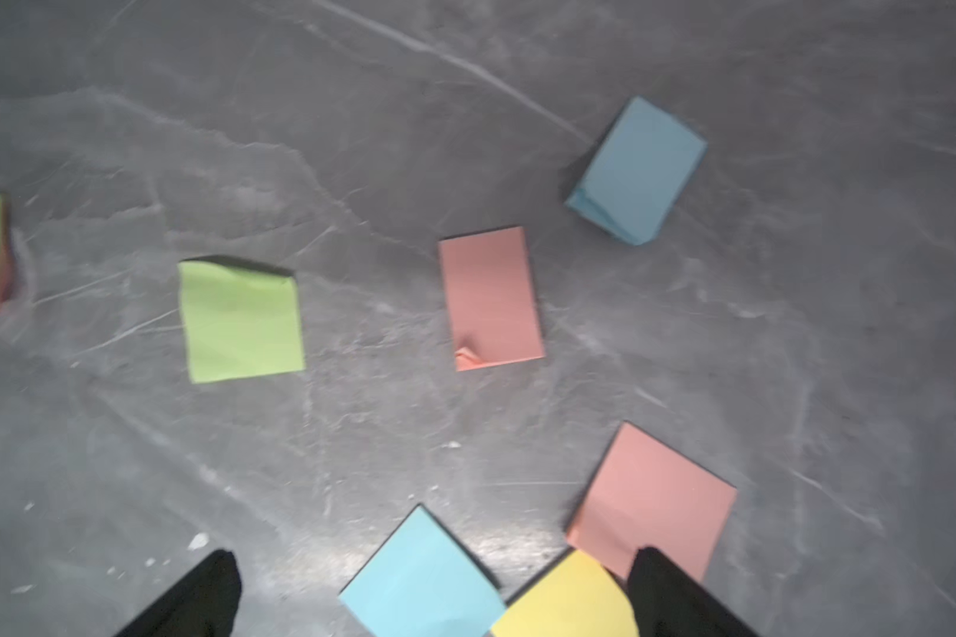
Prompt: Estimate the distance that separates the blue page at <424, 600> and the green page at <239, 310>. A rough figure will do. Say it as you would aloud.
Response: twenty-one centimetres

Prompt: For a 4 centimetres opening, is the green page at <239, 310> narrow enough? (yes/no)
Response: no

